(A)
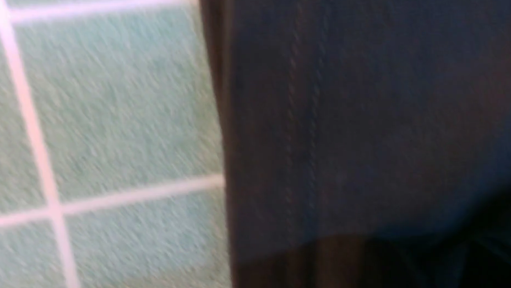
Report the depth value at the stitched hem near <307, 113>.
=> around 109 mm
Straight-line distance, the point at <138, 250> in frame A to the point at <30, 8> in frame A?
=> around 56 mm
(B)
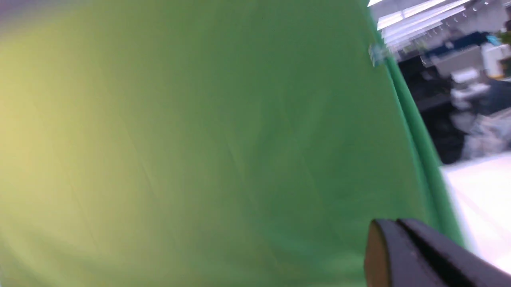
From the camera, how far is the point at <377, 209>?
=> around 696 mm
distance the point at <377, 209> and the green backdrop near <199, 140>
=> around 377 mm
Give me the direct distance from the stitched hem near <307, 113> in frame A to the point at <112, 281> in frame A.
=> around 59 mm
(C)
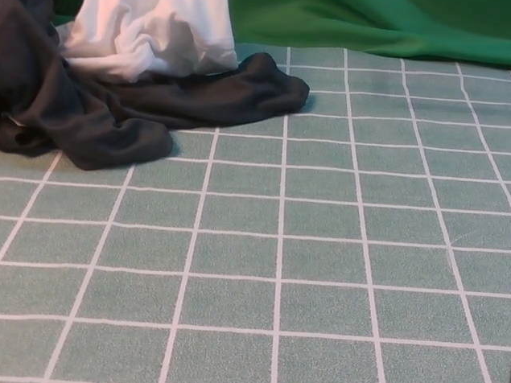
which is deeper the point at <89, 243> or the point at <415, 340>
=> the point at <89, 243>
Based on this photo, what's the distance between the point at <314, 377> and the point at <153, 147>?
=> around 206 mm
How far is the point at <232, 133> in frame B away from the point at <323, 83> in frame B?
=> around 203 mm
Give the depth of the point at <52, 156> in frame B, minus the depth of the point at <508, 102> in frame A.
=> 696 mm
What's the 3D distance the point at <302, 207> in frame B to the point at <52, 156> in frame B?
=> around 568 mm
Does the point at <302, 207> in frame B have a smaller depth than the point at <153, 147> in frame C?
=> no
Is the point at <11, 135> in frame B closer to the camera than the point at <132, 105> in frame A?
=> no
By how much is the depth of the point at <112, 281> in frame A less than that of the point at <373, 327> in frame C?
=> 231 mm
